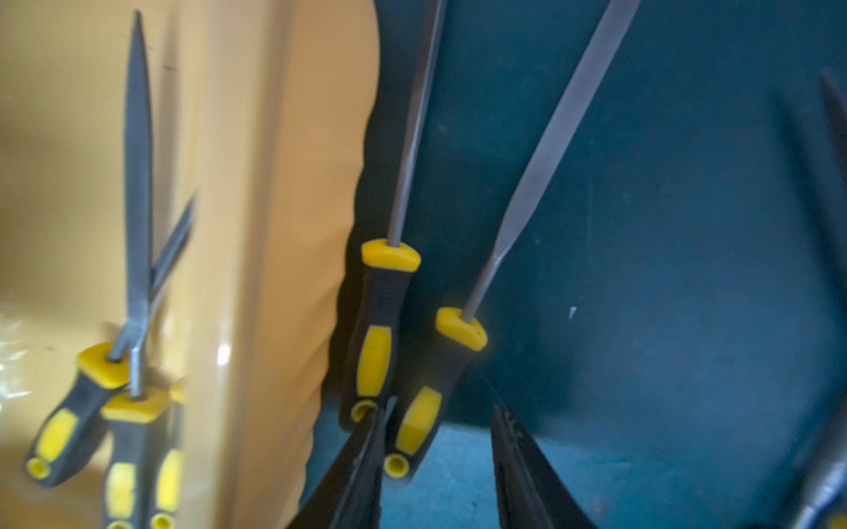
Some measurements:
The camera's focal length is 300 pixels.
Q1. Up-down offset from the TCP line to the black-and-yellow handle at (392, 265), per the wrist camera in inches? Reply in plain English.
A1. 1.9in up relative to the gripper axis.

Q2. What's the remaining forward stroke to the black-and-yellow handle at (392, 265) in inches? Reply in plain English.
A2. 0.6in forward.

Q3. Lateral offset, tool tip to the black-and-yellow handle at (392, 265) in inches? Reply in plain English.
A3. From here, 0.4in to the left.

